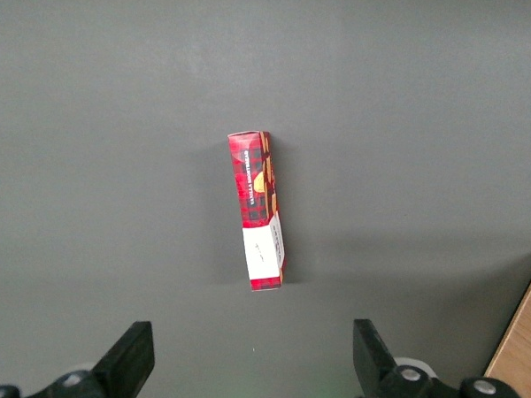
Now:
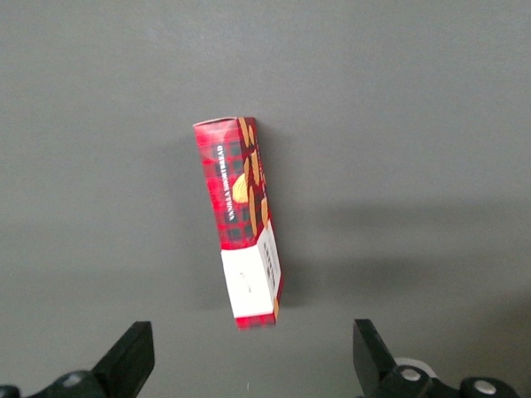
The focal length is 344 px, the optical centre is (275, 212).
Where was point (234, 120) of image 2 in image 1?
[257, 133]
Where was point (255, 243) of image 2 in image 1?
[268, 224]
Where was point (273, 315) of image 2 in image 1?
[279, 279]
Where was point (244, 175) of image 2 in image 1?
[262, 173]
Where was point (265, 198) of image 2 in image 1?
[274, 193]
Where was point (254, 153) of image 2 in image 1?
[268, 158]
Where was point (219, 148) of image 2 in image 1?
[246, 152]
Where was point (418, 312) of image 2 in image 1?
[392, 289]
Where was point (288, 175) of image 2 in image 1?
[292, 177]
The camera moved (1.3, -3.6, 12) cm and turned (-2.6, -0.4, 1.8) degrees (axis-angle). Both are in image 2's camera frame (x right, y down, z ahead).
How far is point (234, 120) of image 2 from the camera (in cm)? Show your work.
Same point in image 1: (257, 133)
Lens distortion: small
Corrected for the turn = (257, 133) rotated by (2.6, 0.4, -1.8) degrees = (256, 117)
Disparity in x = 256 - 234 = 22 px
Pixels from centre = 256 - 275 = -19 px
Depth = (focal length * move right - pixels from centre * move ahead) / disparity = (344 * 1.3 - (-19) * 12) / 22 = (447.2 - (-228)) / 22 = 675.2 / 22 = 30.7 cm
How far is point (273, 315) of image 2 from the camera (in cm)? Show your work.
Same point in image 1: (279, 279)
Lens distortion: small
Corrected for the turn = (279, 279) rotated by (2.6, 0.4, -1.8) degrees = (283, 263)
Disparity in y = 263 - 315 = -52 px
Pixels from centre = 263 - 212 = 51 px
Depth = (focal length * move down - pixels from centre * move ahead) / disparity = (344 * (-3.6) - 51 * 12) / (-52) = (-1238.4 - 612) / (-52) = -1850.4 / (-52) = 35.6 cm
